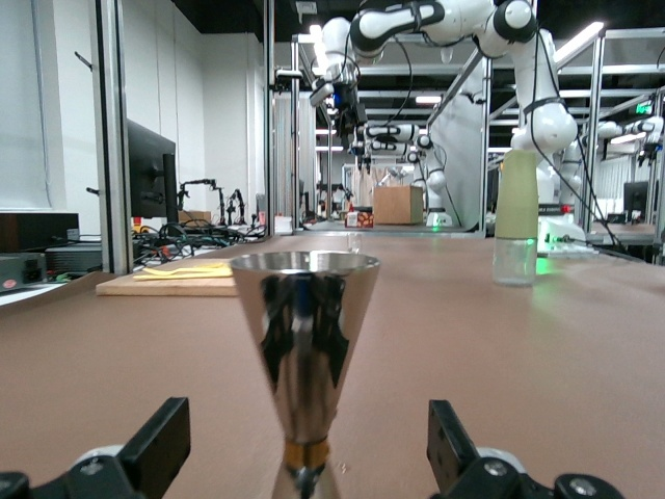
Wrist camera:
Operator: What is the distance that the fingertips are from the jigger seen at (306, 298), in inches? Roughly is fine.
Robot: Roughly 2 in.
